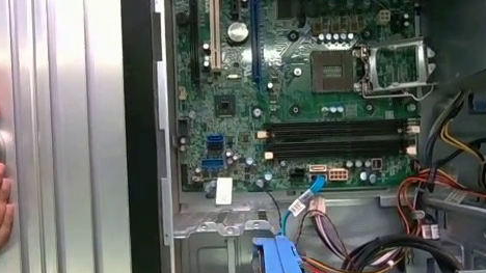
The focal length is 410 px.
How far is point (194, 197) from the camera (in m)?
0.422
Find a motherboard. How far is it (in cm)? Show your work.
Pixel: (299, 52)
Opposite edges: (176, 72), (426, 68)
Size in the image = sqrt((426 - 176)^2 + (72 - 68)^2) = 250 px
True size: about 24.5 cm
Distance = focal length * true size / size in the image = 410 * 24.5 / 250 = 40.2 cm
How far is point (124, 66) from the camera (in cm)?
26.0
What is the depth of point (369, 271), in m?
0.386
